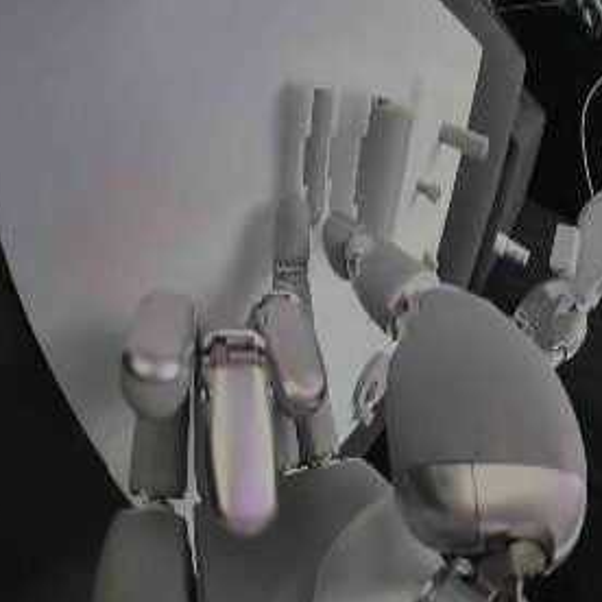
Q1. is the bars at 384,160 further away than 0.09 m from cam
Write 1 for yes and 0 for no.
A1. 1

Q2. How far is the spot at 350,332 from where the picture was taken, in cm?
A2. 23.9 cm

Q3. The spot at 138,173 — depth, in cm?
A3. 8.5 cm

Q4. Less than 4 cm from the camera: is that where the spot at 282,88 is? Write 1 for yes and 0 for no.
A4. 0

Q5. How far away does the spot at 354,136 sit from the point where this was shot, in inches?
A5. 5.8 in

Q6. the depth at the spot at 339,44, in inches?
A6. 4.6 in

